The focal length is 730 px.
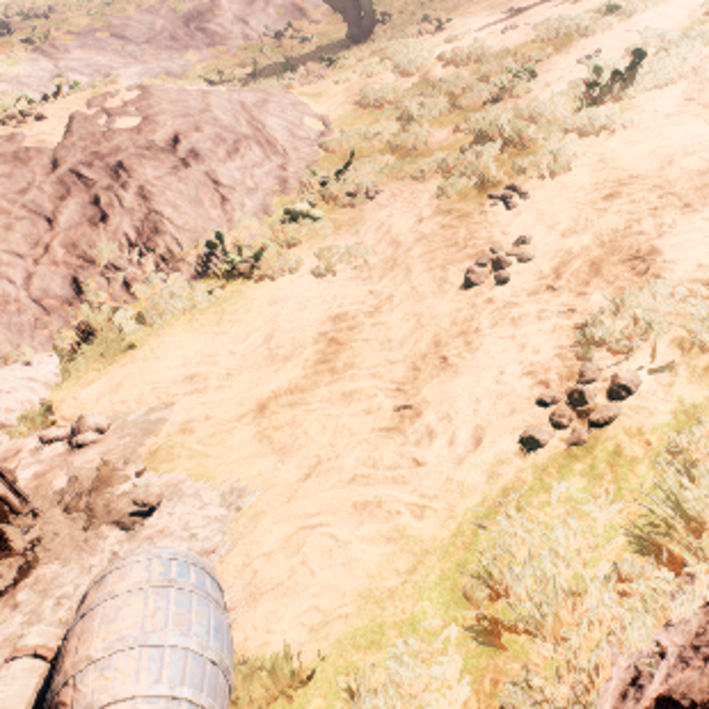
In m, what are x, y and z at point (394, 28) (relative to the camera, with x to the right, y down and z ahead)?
(1.20, -9.50, 20.60)

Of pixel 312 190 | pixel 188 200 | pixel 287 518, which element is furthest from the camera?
pixel 312 190

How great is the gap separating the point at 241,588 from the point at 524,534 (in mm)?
1583

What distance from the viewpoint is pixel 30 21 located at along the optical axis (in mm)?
27333

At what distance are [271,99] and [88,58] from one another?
11741mm

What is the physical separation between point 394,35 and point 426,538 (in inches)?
680

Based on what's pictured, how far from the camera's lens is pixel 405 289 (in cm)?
675

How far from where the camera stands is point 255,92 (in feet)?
44.4

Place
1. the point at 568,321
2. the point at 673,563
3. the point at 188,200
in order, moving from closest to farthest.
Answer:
1. the point at 673,563
2. the point at 568,321
3. the point at 188,200

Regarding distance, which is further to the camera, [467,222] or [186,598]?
[467,222]

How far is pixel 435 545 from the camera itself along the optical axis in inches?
152

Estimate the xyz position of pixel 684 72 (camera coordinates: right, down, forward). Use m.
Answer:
(4.17, -3.58, 8.37)

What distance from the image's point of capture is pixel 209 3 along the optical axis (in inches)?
1019

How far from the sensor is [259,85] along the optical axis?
17387 millimetres

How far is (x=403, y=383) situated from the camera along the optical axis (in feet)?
18.0

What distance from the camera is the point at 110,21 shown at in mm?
24431

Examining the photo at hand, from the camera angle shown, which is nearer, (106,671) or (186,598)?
(106,671)

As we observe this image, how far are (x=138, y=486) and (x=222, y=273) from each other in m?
4.32

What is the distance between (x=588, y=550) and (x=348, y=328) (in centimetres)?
360

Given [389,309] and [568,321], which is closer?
[568,321]

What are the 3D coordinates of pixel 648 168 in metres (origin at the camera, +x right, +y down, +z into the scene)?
(2.91, -1.85, 6.71)

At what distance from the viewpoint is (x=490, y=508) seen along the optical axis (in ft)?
12.9

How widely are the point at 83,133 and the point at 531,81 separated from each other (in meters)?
6.37
